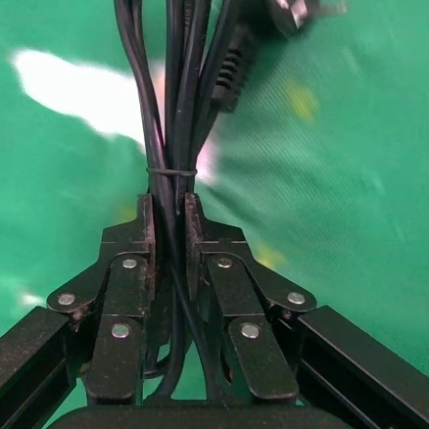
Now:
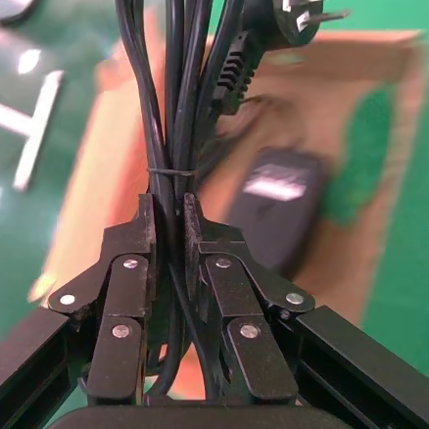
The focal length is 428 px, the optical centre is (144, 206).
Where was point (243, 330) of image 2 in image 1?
on the gripper
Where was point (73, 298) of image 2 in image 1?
on the gripper
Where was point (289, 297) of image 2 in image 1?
on the gripper
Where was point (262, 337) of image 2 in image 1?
on the gripper
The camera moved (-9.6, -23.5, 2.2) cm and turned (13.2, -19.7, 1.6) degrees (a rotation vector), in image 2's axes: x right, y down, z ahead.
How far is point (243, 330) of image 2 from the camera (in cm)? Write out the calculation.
Same point in image 1: it moves with the camera, so can't triangulate
Depth: about 9.5 cm
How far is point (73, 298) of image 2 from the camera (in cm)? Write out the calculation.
Same point in image 1: it moves with the camera, so can't triangulate
Depth: about 10.7 cm
